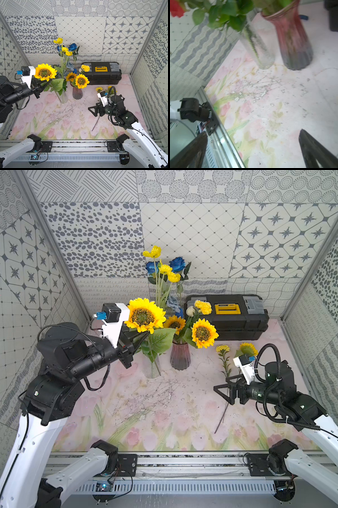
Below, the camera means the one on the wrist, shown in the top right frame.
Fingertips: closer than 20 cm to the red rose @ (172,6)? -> no
